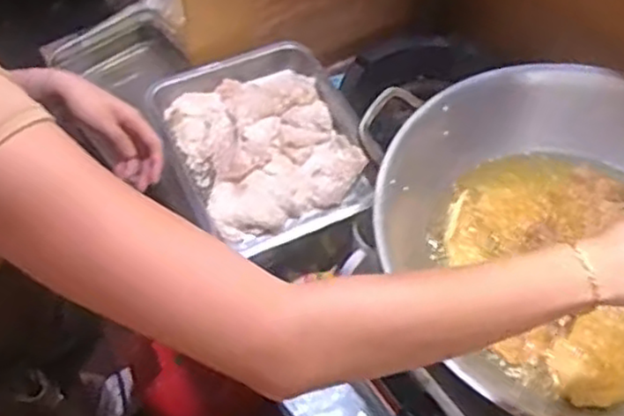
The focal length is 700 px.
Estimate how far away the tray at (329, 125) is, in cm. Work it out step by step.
Opposite edges: (156, 188), (359, 123)
Actual size ~ 28.8 cm
Apparent size = sqrt((359 - 156)**2 + (188 - 123)**2) = 213 px
Distance from the camera = focal length * actual size / apparent size = 700 * 28.8 / 213 = 94.6 cm
